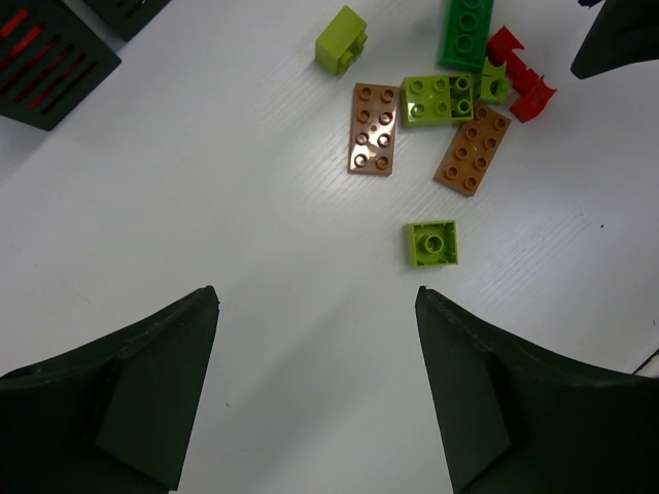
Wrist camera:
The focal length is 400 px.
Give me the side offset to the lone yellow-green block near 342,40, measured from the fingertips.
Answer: Right 0.6in.
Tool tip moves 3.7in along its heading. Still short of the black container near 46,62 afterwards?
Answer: Yes.
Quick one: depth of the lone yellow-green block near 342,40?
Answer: 10.4in.
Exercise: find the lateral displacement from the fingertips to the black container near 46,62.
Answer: Left 6.4in.
